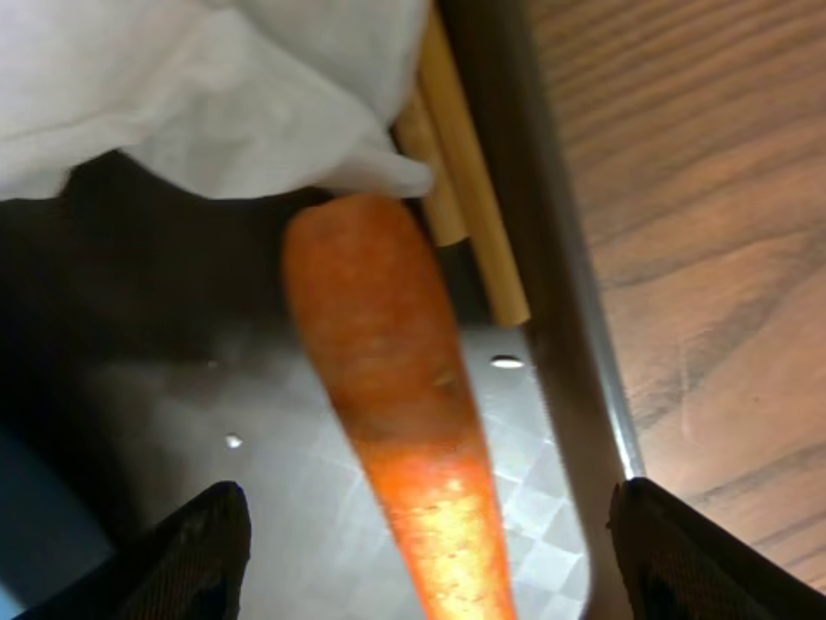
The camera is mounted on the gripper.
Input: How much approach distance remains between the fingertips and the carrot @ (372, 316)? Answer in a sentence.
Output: The carrot lies ahead of the gripper tips, along the gripper axis, by 0.015 m.
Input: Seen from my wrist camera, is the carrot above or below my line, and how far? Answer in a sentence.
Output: In the tool frame, the up-or-down offset from the tool line to the carrot is 0.029 m up.
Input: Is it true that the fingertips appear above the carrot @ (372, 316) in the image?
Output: No.
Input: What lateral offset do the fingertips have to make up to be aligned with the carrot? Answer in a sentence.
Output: The TCP must translate sideways to align with the carrot, by 0.009 m to the left.
